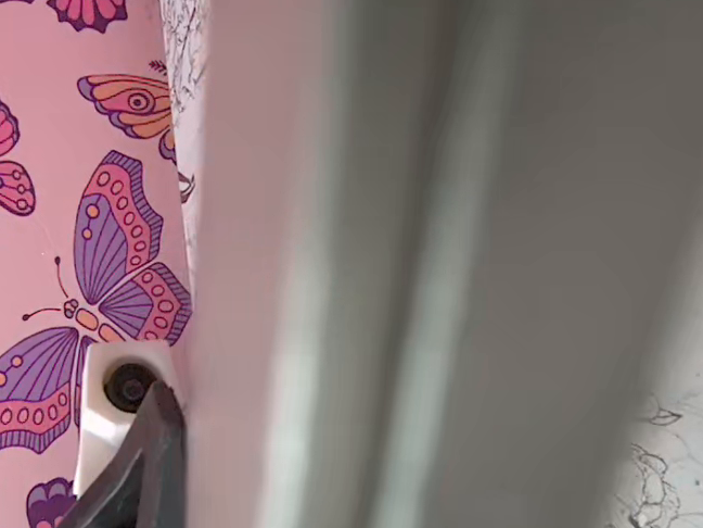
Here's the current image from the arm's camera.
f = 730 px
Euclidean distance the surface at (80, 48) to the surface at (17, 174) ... 13.3 centimeters
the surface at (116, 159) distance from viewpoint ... 69.9 centimeters
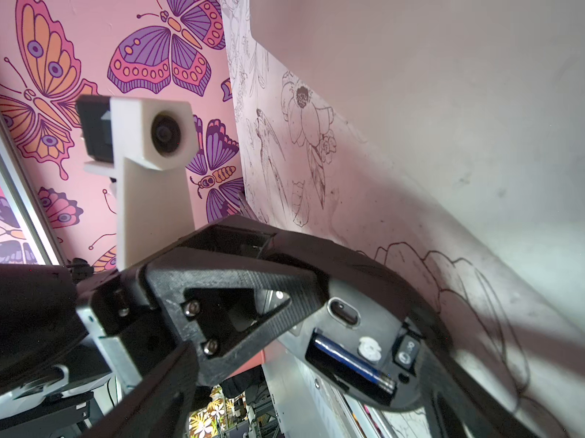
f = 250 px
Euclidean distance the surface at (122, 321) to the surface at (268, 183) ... 24.2 centimeters
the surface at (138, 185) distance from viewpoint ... 13.3 centimeters
